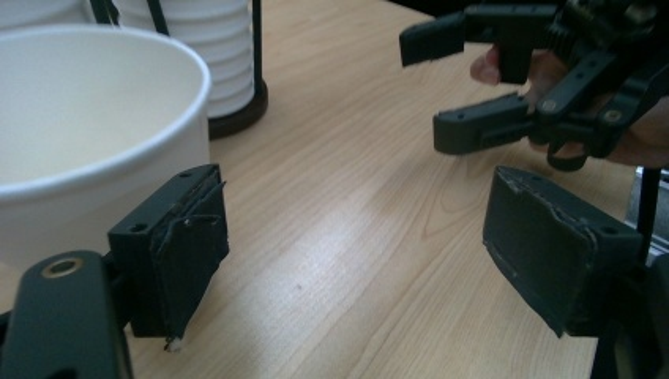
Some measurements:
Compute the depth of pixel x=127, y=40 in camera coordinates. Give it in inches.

6.4 inches

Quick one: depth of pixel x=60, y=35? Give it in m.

0.157 meters

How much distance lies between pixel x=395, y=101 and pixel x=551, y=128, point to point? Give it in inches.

7.2 inches

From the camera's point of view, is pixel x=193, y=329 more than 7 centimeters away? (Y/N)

Y

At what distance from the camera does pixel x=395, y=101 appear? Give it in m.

0.324 meters

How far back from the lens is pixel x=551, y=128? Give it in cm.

15.4 centimeters

